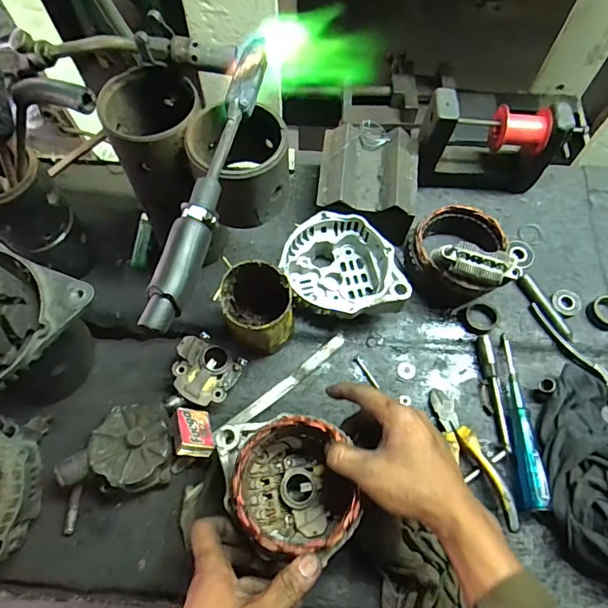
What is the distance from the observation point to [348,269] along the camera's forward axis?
59.6 centimetres

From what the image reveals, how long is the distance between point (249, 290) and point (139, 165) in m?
0.189

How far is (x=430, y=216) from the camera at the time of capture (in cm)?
57.5

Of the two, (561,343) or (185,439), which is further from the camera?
(561,343)

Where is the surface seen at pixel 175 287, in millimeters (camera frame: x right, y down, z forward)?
(-92, -12, 331)

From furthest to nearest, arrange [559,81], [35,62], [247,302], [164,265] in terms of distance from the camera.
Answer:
[559,81], [247,302], [35,62], [164,265]

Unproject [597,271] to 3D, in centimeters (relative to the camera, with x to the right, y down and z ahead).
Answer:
(39.5, -4.4, 62.3)

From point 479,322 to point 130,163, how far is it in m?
0.438

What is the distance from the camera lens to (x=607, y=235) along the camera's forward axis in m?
0.649

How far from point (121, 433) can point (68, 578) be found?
15.3cm

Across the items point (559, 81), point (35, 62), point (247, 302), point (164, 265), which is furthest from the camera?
point (559, 81)

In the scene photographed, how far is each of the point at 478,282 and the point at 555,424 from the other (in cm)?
17.7

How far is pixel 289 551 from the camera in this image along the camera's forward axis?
1.227ft

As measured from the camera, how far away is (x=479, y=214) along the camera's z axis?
0.577 meters

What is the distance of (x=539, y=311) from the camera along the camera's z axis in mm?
583

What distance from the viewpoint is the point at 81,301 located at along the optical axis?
0.416m

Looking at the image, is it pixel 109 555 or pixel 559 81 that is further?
pixel 559 81

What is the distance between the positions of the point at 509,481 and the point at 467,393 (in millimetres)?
102

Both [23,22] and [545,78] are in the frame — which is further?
[545,78]

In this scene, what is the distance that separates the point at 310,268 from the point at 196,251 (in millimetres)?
251

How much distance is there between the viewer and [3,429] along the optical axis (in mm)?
456

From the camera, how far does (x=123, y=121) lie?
1.480ft

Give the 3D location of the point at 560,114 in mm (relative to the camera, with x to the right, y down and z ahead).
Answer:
(295, -218, 533)
